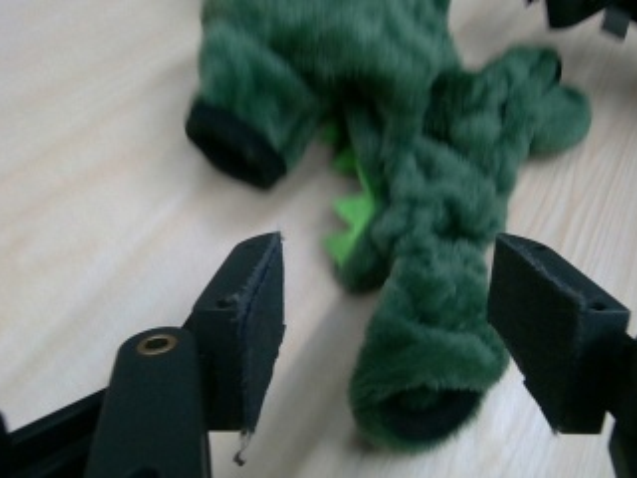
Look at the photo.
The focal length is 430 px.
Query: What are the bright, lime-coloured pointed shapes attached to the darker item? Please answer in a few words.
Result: Decorative fabric spikes
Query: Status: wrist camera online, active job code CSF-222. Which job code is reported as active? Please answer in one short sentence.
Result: The active job code is CSF-222.
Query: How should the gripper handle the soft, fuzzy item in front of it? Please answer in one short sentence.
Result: It should grasp a thick fold of the fabric gently and lift it slowly.
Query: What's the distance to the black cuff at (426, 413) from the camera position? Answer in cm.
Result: 13.7 centimeters, roughly.
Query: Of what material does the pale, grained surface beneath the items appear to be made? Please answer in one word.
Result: Wood
